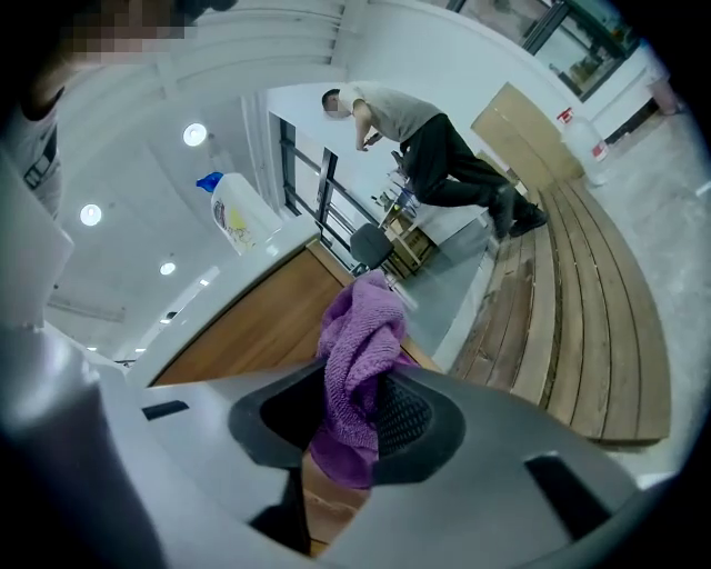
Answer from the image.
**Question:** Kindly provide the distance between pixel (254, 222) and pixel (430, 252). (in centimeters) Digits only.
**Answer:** 234.8

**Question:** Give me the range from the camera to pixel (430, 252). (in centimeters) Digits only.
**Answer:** 216.9

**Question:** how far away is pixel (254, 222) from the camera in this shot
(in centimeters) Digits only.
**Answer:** 16.4

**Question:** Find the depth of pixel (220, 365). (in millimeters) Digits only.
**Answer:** 98

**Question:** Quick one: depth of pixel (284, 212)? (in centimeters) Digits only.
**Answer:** 570.3

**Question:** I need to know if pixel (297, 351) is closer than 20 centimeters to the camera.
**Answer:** yes

